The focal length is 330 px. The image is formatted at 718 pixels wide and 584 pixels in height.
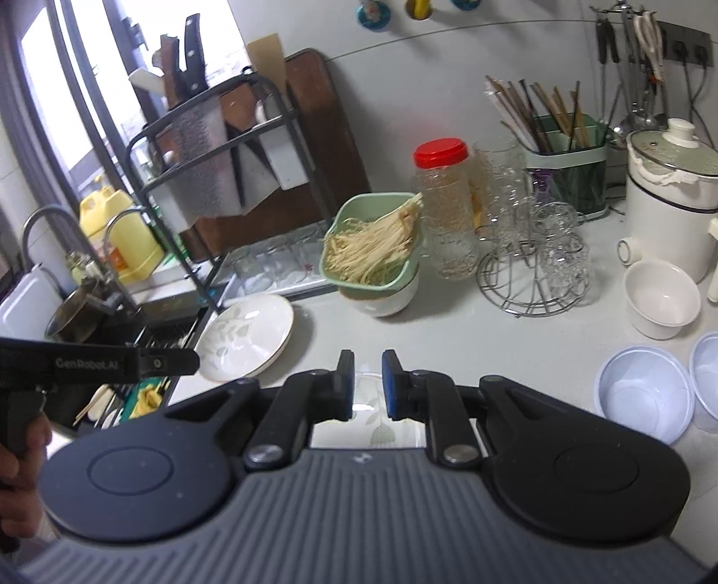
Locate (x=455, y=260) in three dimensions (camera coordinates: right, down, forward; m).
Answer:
(0.131, -0.025, 0.467)

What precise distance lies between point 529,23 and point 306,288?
61.0 cm

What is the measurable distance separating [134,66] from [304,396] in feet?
3.030

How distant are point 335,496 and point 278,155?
44.8 centimetres

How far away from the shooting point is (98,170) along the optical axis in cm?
73.6

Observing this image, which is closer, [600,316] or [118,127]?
[600,316]

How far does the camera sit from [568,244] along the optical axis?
33.0 centimetres

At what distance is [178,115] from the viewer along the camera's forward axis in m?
0.377

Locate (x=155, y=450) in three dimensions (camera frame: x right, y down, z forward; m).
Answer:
(-0.040, 0.033, 0.048)

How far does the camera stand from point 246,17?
1.368 ft

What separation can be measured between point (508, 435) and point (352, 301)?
364 mm

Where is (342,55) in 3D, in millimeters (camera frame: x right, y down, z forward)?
(-37, -368, 462)

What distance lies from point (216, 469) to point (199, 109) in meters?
0.468

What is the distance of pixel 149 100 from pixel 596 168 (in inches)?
38.63

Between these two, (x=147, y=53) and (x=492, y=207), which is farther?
(x=147, y=53)

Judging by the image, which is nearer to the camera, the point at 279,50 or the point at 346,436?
the point at 346,436

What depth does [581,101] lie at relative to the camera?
450 mm

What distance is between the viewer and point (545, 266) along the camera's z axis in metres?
0.355

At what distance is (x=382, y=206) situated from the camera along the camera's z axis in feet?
1.476

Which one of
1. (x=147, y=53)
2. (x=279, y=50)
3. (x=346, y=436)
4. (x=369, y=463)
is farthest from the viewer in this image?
(x=147, y=53)

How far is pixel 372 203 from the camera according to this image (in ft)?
1.496

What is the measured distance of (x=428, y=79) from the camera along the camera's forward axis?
18.80 inches

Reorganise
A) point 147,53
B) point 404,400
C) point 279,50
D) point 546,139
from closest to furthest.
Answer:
1. point 404,400
2. point 279,50
3. point 546,139
4. point 147,53
